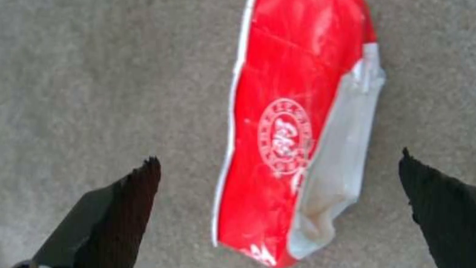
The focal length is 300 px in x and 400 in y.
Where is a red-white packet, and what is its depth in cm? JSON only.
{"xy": [309, 76], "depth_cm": 18.4}
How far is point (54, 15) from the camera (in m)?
0.27
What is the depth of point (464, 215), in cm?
8.8
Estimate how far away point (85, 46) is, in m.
0.26
